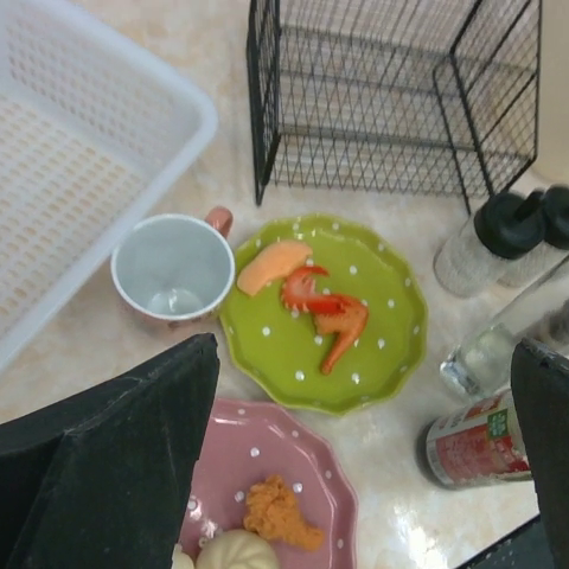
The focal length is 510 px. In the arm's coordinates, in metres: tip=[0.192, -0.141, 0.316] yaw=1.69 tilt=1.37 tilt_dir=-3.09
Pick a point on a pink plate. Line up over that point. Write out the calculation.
Pink plate: at (261, 445)
Where the gripper would land: (248, 480)
Offset right in the image ≈ 0.007 m
Offset up in the image ≈ 0.027 m
Image right, in the arm's axes = (cos(yaw), sin(yaw)) = (cos(1.69), sin(1.69)) = (-0.119, 0.993)
Image up, in the arm's axes = (-sin(yaw), cos(yaw)) = (-0.993, -0.119)
Move = offset right × image right + offset up × image up = 0.007 × (-0.119, 0.993) + 0.027 × (-0.993, -0.119) = (-0.028, 0.004) m
Goal = tip + move = (0.192, -0.141) + (-0.028, 0.004) = (0.164, -0.137) m
Length of the move = √((-0.028)² + 0.004²) = 0.028 m
Already lined up (within 0.02 m)? 0.028 ≥ 0.02, so no
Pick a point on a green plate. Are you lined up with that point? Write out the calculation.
Green plate: at (279, 350)
Where the gripper would land: (248, 480)
Offset right in the image ≈ 0.016 m
Offset up in the image ≈ 0.109 m
Image right, in the arm's axes = (cos(yaw), sin(yaw)) = (cos(1.69), sin(1.69)) = (-0.119, 0.993)
Image up, in the arm's axes = (-sin(yaw), cos(yaw)) = (-0.993, -0.119)
Move = offset right × image right + offset up × image up = 0.016 × (-0.119, 0.993) + 0.109 × (-0.993, -0.119) = (-0.110, 0.003) m
Goal = tip + move = (0.192, -0.141) + (-0.110, 0.003) = (0.082, -0.138) m
Length of the move = √((-0.110)² + 0.003²) = 0.110 m
Lined up (within 0.02 m)? 0.110 ≥ 0.02, so no
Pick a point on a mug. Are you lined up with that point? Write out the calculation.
Mug: at (171, 260)
Where the gripper would land: (248, 480)
Offset right in the image ≈ -0.081 m
Offset up in the image ≈ 0.155 m
Image right, in the arm's axes = (cos(yaw), sin(yaw)) = (cos(1.69), sin(1.69)) = (-0.119, 0.993)
Image up, in the arm's axes = (-sin(yaw), cos(yaw)) = (-0.993, -0.119)
Move = offset right × image right + offset up × image up = -0.081 × (-0.119, 0.993) + 0.155 × (-0.993, -0.119) = (-0.144, -0.099) m
Goal = tip + move = (0.192, -0.141) + (-0.144, -0.099) = (0.048, -0.240) m
Length of the move = √((-0.144)² + (-0.099)²) = 0.175 m
Lined up (within 0.02 m)? 0.175 ≥ 0.02, so no
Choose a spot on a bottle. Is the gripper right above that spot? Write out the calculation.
Bottle: at (499, 236)
Where the gripper would land: (248, 480)
Offset right in the image ≈ 0.189 m
Offset up in the image ≈ 0.198 m
Image right, in the arm's axes = (cos(yaw), sin(yaw)) = (cos(1.69), sin(1.69)) = (-0.119, 0.993)
Image up, in the arm's axes = (-sin(yaw), cos(yaw)) = (-0.993, -0.119)
Move = offset right × image right + offset up × image up = 0.189 × (-0.119, 0.993) + 0.198 × (-0.993, -0.119) = (-0.219, 0.164) m
Goal = tip + move = (0.192, -0.141) + (-0.219, 0.164) = (-0.027, 0.023) m
Length of the move = √((-0.219)² + 0.164²) = 0.274 m
Lined up (within 0.02 m)? 0.274 ≥ 0.02, so no
